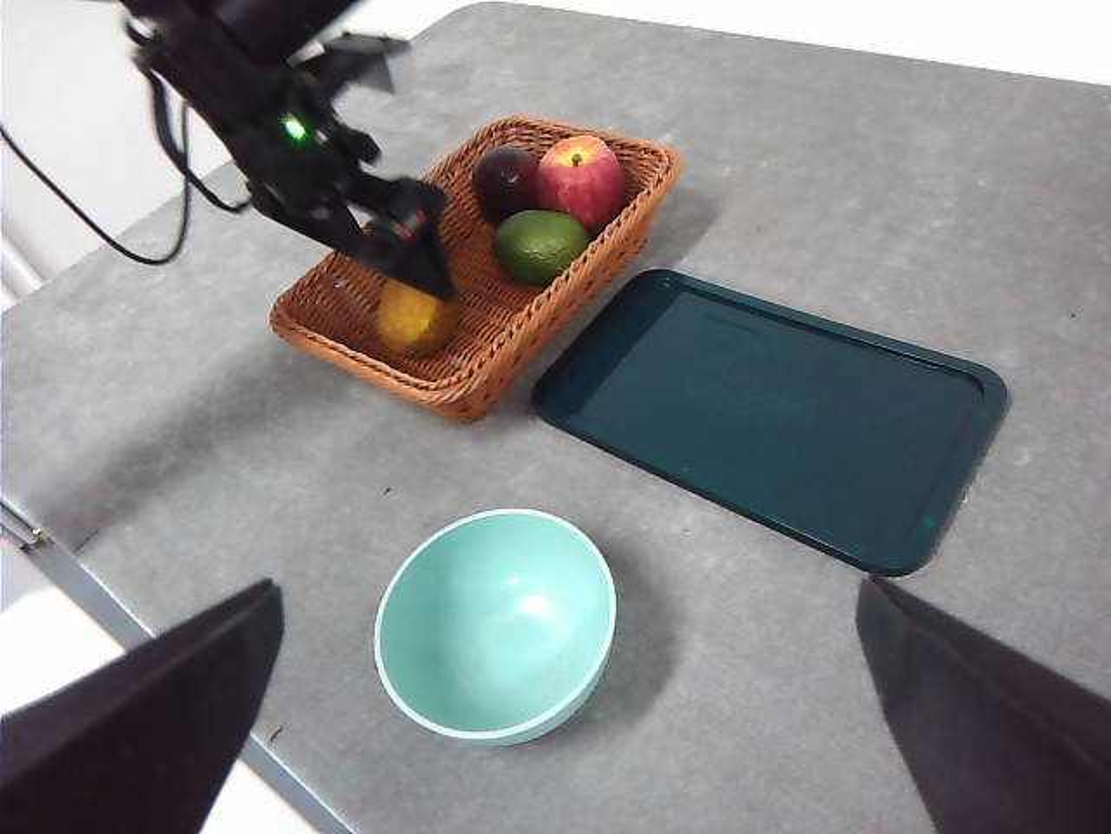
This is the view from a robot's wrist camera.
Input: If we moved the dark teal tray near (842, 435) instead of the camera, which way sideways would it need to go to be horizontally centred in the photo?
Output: Left
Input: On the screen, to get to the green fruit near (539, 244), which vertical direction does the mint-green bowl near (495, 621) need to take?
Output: Up
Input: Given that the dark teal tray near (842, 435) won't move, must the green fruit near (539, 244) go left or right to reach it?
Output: Right
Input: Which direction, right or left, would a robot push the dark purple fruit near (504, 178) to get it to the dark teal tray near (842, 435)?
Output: Right
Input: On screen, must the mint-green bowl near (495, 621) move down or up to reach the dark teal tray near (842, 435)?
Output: Up
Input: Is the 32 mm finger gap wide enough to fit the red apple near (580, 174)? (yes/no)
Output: No
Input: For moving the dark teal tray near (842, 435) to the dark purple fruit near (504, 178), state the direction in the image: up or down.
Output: Up
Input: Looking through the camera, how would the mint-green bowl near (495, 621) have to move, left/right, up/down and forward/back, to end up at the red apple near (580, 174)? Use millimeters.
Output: Right: 49 mm, then up: 292 mm, then forward: 142 mm
